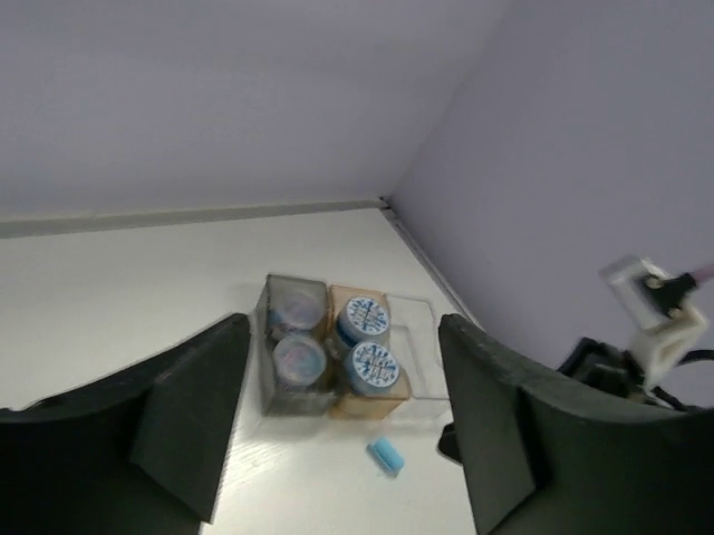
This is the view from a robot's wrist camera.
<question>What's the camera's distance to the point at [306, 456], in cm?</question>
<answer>47.3 centimeters</answer>
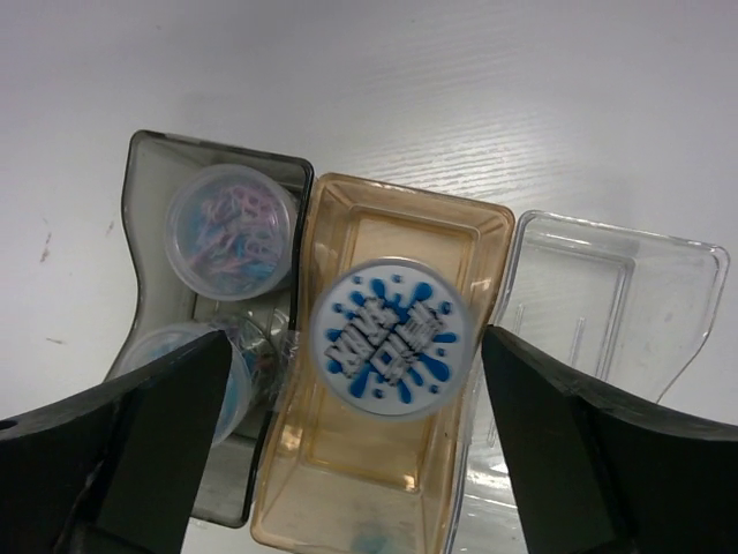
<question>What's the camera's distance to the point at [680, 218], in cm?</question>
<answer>23.3 centimeters</answer>
